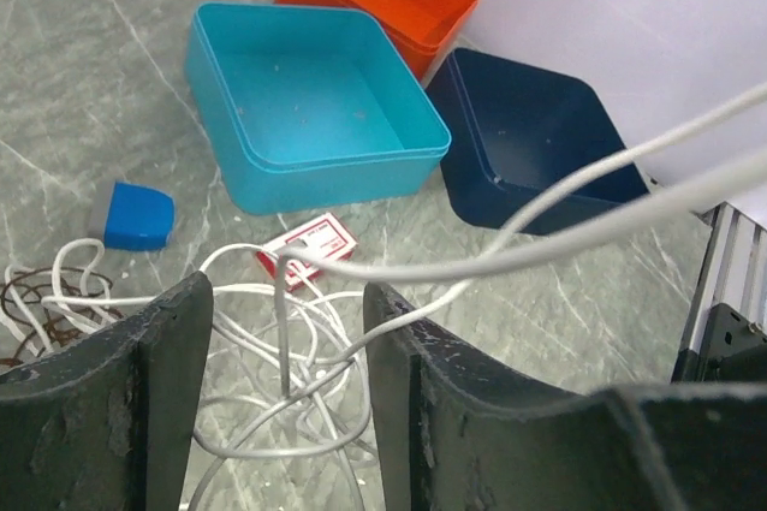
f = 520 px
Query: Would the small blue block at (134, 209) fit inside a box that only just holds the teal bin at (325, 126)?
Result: Yes
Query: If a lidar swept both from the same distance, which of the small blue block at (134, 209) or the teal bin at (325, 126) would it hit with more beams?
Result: The teal bin
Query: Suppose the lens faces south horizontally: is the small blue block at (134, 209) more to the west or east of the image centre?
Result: East
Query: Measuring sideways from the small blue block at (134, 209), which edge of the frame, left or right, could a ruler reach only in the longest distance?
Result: Right
